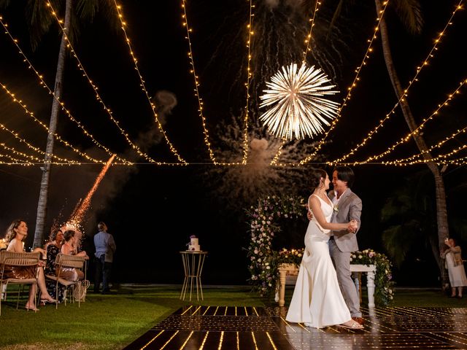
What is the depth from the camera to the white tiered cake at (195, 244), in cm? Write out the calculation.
Opposite edges: (194, 235), (194, 251)
True span across the view ≈ 30.5 cm
Apparent span = 251 − 235 = 16 px
Focal length ≈ 490 px
Distance = focal length × true span ÷ apparent span = 490 × 30.5 ÷ 16 = 934.1 cm
